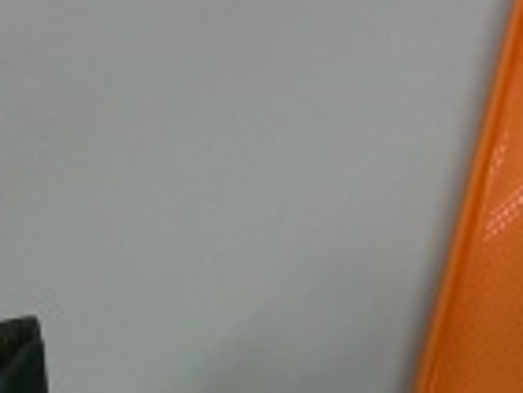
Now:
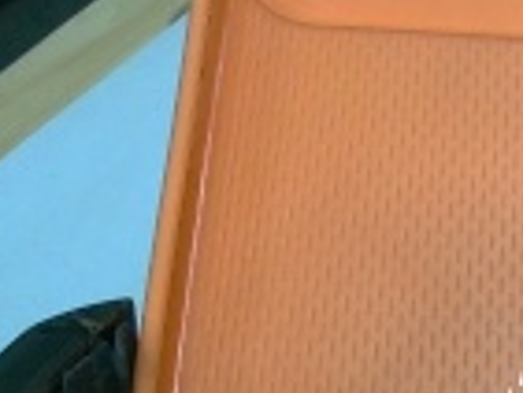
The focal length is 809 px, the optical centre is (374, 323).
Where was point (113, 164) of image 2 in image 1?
out of view
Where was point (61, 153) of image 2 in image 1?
out of view
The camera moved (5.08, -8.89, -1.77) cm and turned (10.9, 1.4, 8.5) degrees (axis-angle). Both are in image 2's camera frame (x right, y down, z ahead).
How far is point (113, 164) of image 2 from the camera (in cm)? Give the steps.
In image 1: out of view, so can't triangulate
Estimated depth ≈ 35.1 cm
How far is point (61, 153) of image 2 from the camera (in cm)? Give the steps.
In image 1: out of view, so can't triangulate
Estimated depth ≈ 36.3 cm
